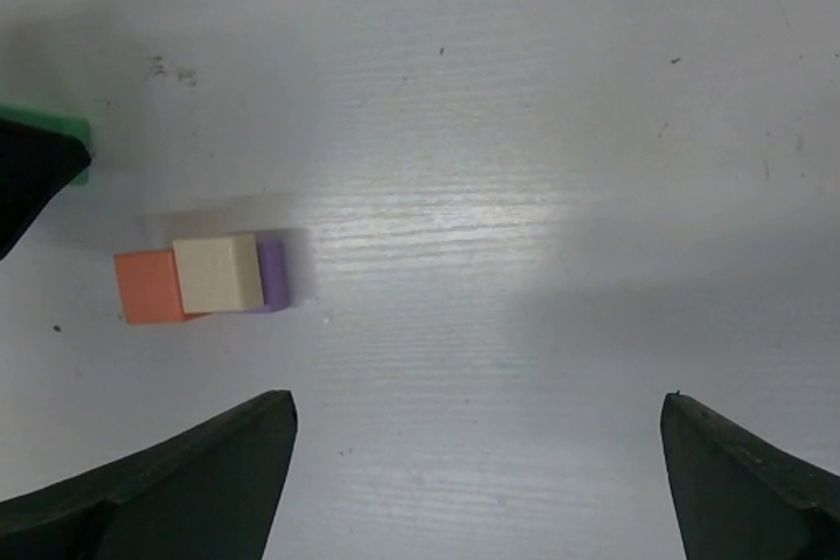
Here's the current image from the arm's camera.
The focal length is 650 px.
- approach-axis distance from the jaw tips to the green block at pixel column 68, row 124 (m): 0.168
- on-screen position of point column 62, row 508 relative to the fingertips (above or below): below
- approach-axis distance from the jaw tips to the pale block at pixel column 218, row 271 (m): 0.096
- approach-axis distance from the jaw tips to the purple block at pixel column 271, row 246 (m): 0.116
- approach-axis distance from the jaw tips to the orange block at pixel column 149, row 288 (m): 0.097
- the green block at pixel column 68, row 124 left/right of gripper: left
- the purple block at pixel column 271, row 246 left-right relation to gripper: left
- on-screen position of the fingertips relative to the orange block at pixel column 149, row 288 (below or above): below
